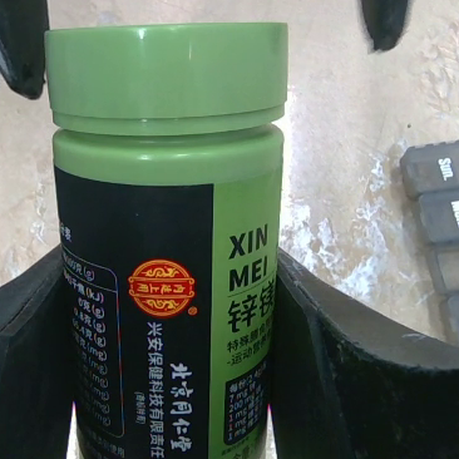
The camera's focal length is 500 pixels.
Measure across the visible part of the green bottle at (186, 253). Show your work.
Physical size ≈ 4.5 cm
Endpoints: (63, 253), (276, 253)
Apparent size = 276 - 63 = 213 px
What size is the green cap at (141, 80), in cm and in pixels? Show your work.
Physical size ≈ 4.6 cm
Endpoints: (48, 83), (286, 76)
Apparent size = √((286 - 48)² + (83 - 76)²) = 238 px
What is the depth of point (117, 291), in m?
0.10
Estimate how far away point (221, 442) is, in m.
0.11
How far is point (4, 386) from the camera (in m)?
0.07
